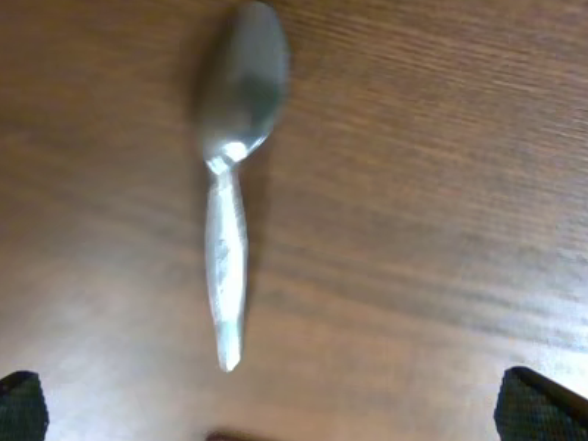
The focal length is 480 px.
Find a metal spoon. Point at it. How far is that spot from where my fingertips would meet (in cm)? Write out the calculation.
Where the fingertips would meet: at (269, 395), depth ≈ 9.5 cm
Metal spoon: at (246, 85), depth ≈ 13.6 cm
Forward = object depth − fingertip depth = 13.6 − 9.5 = 4.1 cm
Right of the fingertips ≈ -0.7 cm
Down from the fingertips ≈ -7.4 cm
Total distance = √(forward² + right² + down²) = √(4.1² + (-0.7)² + (-7.4)²) = 8.5 cm
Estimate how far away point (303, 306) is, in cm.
17.3
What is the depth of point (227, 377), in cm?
19.2
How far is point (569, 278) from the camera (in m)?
0.155
